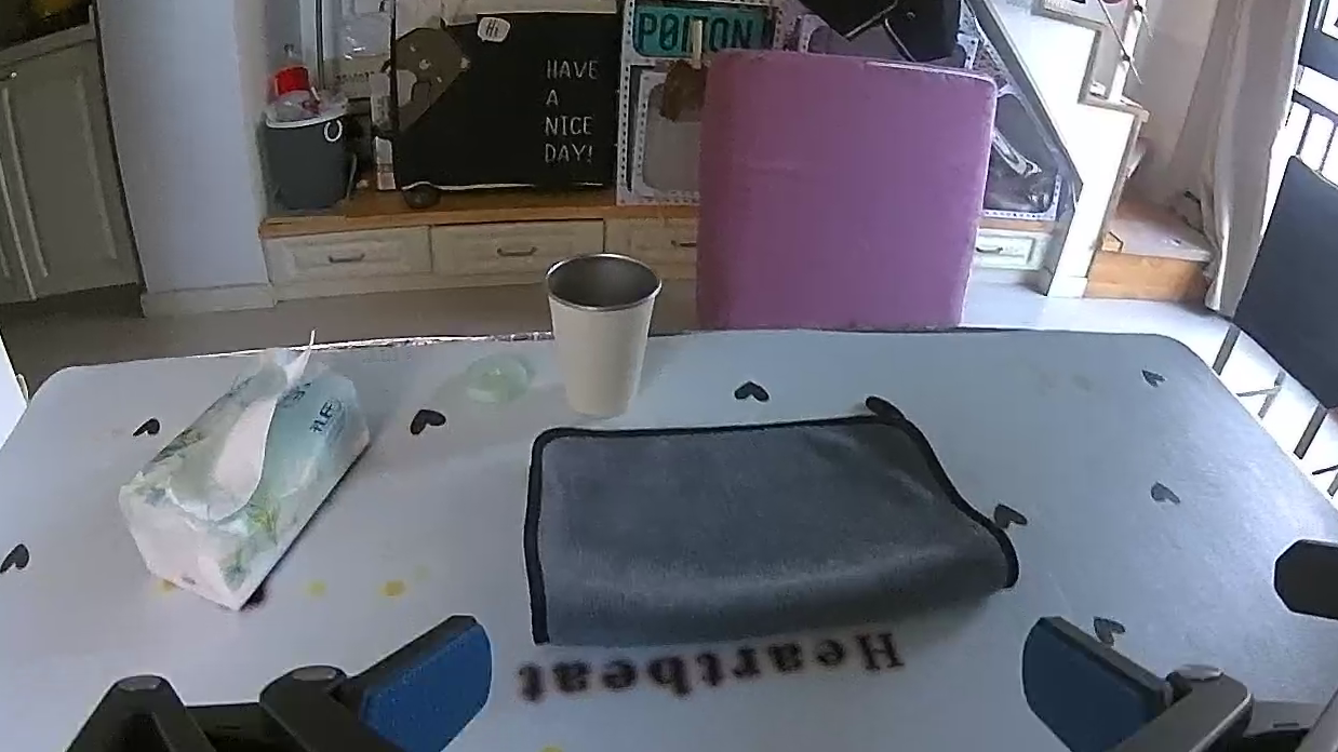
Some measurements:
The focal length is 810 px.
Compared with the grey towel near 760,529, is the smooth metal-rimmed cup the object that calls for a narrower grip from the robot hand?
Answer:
yes
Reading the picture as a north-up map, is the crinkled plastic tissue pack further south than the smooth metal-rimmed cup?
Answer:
yes
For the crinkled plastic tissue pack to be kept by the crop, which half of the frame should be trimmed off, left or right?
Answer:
right
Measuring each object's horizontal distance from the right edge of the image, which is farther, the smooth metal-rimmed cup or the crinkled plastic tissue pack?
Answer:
the crinkled plastic tissue pack
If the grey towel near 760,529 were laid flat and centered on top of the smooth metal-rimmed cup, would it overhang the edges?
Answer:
yes
